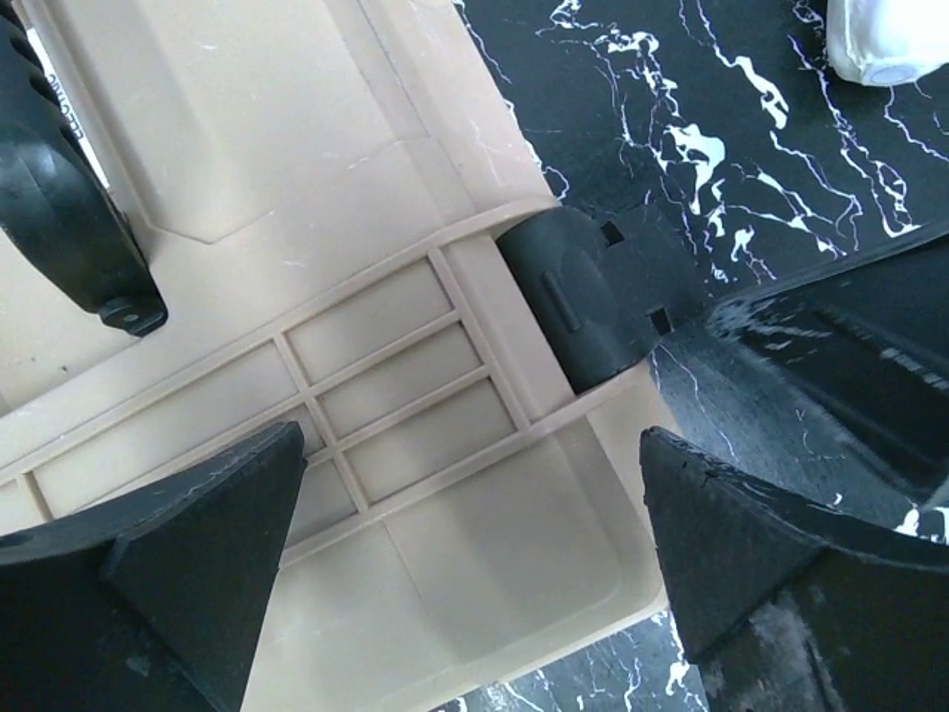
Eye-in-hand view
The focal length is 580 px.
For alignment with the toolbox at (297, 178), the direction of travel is left.
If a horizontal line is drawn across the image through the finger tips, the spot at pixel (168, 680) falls below it.
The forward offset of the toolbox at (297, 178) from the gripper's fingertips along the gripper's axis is 5.7 centimeters.
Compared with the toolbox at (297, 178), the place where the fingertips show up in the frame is lower.
